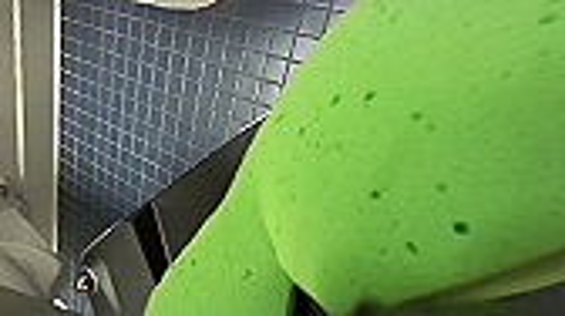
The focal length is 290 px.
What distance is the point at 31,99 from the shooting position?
92.8cm

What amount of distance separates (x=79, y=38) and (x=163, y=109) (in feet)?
1.259

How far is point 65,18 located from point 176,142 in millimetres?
549

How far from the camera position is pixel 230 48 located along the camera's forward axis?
64.8 cm

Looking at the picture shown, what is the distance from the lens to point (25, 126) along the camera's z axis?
0.939 meters

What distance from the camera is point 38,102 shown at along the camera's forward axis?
946mm

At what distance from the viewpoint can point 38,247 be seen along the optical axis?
0.836 meters

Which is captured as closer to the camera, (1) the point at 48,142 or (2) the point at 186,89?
(2) the point at 186,89

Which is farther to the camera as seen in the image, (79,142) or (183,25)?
(79,142)

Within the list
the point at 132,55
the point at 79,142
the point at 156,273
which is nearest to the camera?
the point at 156,273

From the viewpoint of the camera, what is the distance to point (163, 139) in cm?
79.3

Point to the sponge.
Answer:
(405,159)

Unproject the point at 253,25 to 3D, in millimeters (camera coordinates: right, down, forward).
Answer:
(-43, -282, 610)

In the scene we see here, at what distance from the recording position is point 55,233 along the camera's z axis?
1165mm

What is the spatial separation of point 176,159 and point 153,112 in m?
0.144

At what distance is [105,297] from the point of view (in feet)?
1.747

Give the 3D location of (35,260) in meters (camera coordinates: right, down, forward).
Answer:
(-0.645, 0.270, 0.786)

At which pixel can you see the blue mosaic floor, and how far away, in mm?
(173, 109), 758 mm

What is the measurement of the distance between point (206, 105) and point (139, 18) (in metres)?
0.301
